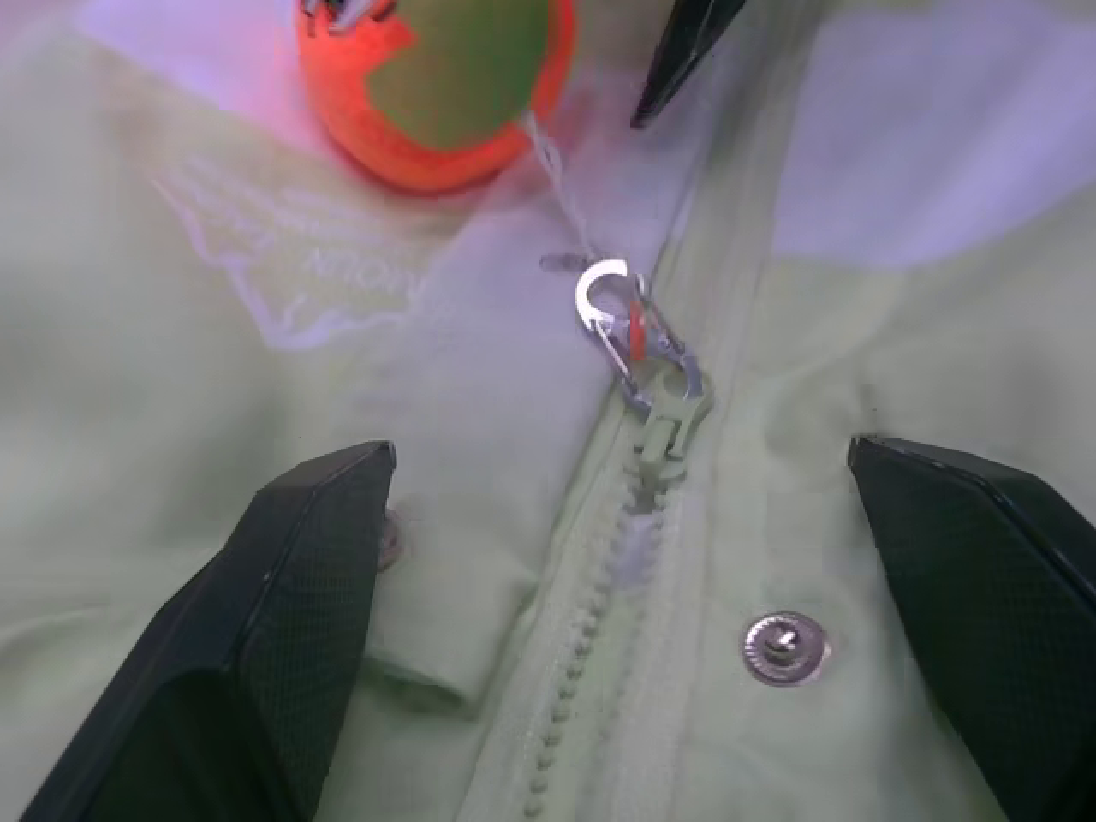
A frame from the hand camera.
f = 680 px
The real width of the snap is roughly 1.1 centimeters.
